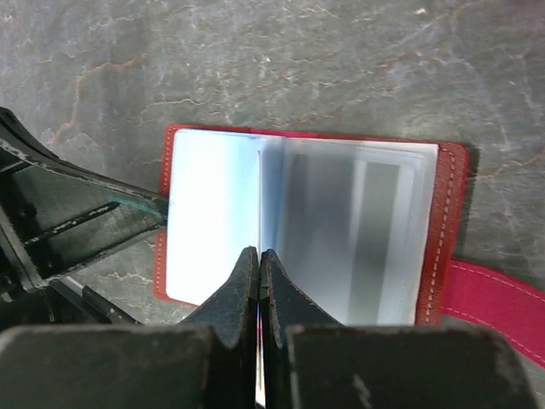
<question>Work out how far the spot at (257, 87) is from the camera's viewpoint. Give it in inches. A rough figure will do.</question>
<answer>Depth: 7 inches.</answer>
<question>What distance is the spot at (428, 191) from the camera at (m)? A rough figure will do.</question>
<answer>It's about 0.14 metres away.</answer>
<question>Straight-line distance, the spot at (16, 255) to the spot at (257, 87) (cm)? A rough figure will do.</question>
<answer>About 15 centimetres.</answer>
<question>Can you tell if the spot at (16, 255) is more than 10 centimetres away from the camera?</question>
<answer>Yes</answer>
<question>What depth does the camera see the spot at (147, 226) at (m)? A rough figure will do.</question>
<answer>Close to 0.21 metres.</answer>
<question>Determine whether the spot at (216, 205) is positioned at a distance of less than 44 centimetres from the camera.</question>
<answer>Yes</answer>
